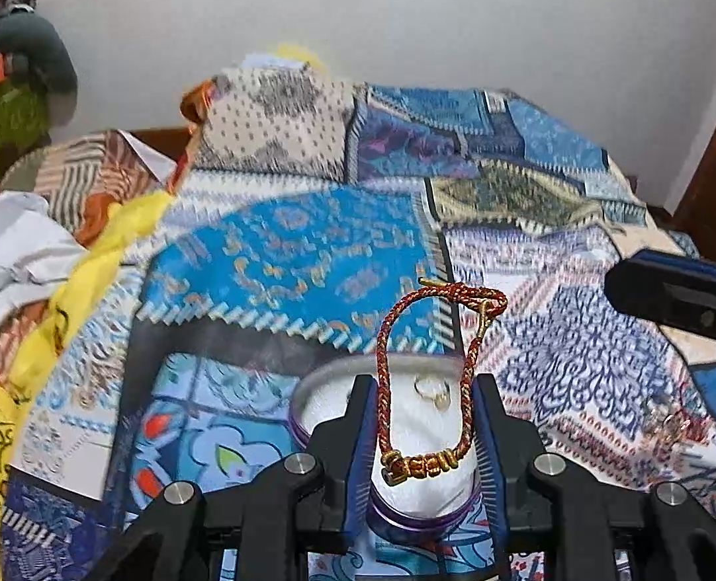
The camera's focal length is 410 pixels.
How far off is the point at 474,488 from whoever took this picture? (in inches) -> 6.3
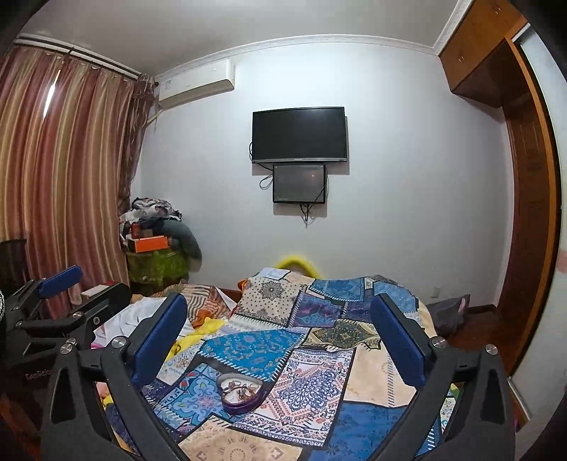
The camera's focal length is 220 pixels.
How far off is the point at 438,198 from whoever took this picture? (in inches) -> 53.8
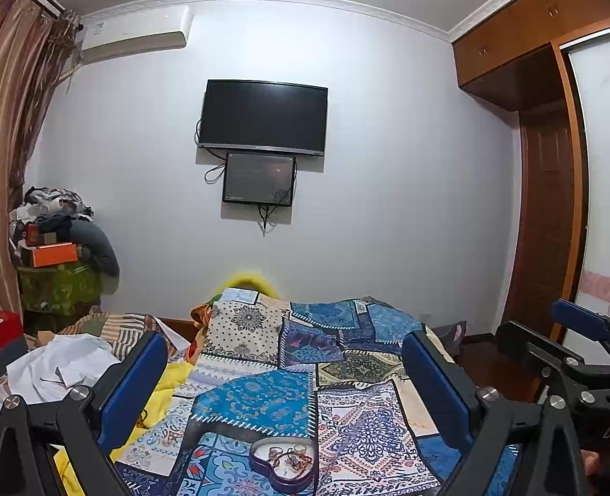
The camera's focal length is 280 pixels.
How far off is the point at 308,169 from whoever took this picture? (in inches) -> 64.6
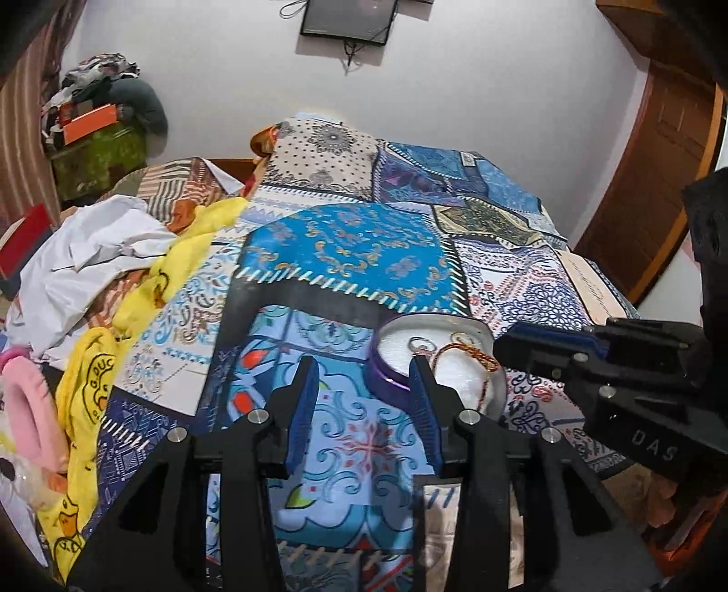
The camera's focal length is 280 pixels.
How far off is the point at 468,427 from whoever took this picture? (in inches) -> 2.8
